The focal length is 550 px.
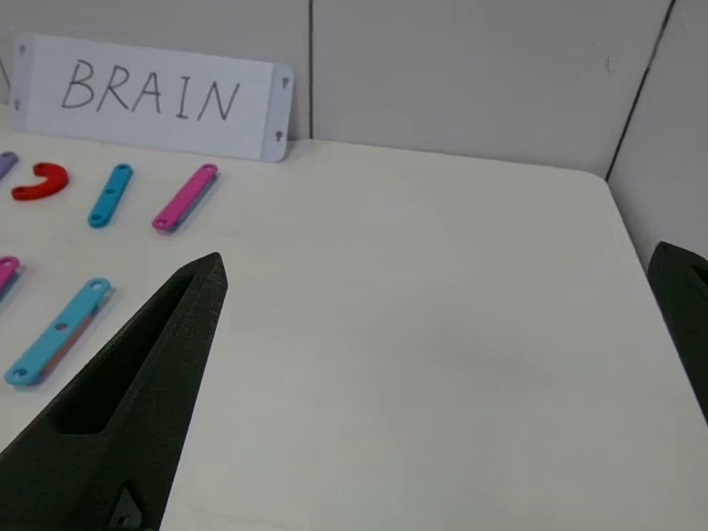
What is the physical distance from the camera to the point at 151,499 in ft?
0.298

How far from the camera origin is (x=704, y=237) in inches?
18.68

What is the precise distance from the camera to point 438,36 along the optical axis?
63.5cm

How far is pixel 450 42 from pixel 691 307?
59.7cm

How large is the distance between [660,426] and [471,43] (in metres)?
0.456

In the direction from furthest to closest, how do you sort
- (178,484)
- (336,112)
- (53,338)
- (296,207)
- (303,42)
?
(336,112) > (303,42) > (296,207) > (53,338) > (178,484)

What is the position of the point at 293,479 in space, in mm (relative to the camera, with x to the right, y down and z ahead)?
(-39, 140, 357)

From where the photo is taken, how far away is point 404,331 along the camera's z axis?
0.468 metres

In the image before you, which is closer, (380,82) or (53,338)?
(53,338)

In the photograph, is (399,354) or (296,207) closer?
(399,354)

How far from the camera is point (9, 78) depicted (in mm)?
745

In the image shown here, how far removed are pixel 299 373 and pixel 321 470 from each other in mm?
86

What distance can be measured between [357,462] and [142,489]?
11.80 inches

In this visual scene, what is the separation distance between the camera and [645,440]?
1.257 feet

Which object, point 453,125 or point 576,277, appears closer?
point 576,277

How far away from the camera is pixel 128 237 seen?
21.98 inches

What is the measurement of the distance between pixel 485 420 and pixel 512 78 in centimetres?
43.1

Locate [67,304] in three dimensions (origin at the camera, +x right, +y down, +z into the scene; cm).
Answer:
(-23.2, 3.3, 46.5)

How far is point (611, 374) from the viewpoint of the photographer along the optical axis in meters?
0.432

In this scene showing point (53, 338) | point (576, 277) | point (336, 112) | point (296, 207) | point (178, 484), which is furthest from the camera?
point (336, 112)

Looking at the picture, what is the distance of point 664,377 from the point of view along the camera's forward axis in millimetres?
431

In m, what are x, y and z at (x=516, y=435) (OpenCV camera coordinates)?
(0.118, 0.123, 0.385)

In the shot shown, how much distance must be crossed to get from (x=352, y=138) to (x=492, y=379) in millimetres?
409
